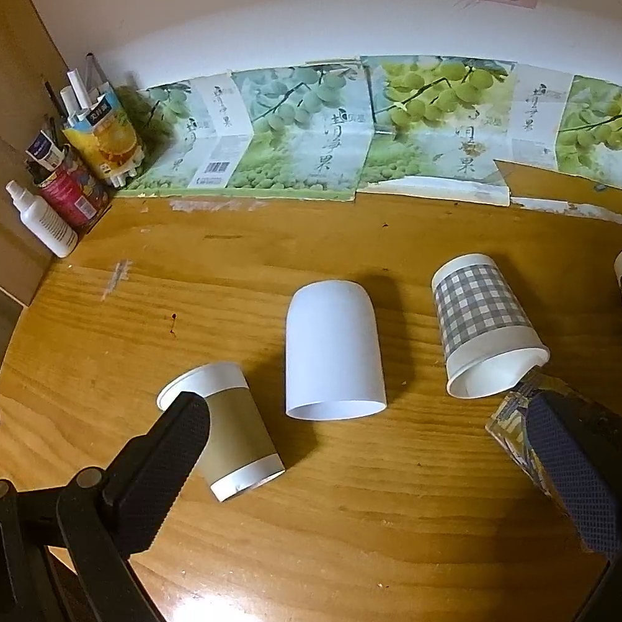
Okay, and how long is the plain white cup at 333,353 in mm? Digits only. 100
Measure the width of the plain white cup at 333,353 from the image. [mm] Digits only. 62
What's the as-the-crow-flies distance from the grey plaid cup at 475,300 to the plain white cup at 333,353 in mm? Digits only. 96
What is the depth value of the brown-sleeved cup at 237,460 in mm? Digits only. 210
